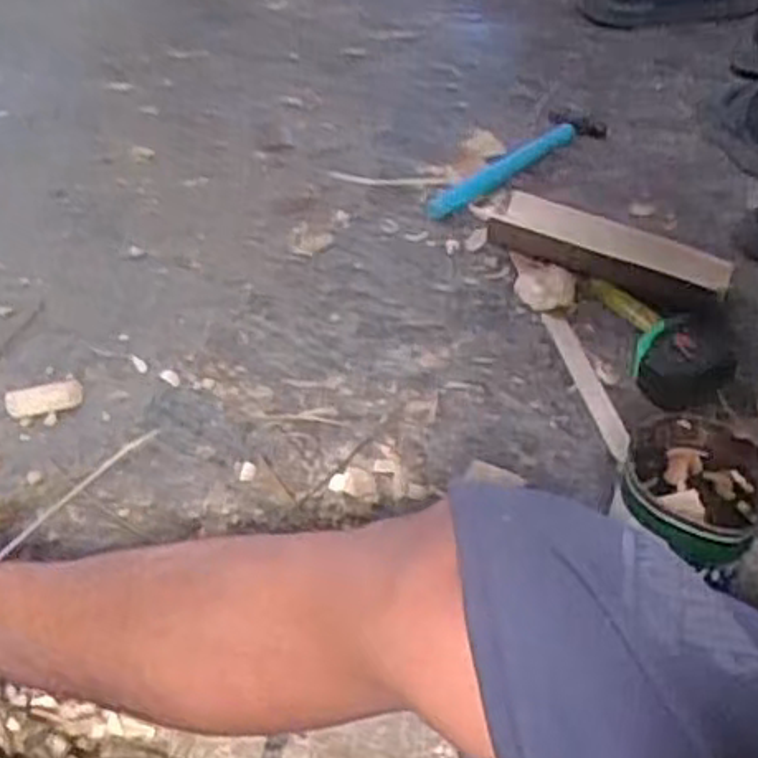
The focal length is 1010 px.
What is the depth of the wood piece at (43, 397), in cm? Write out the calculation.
Edges: (5, 408), (83, 392)
Actual size ≈ 6.7 cm
Size in the image = √((83 - 5)² + (408 - 392)²) = 80 px
Depth = focal length × actual size / size in the image = 1010 × 6.7 / 80 = 84.6 cm
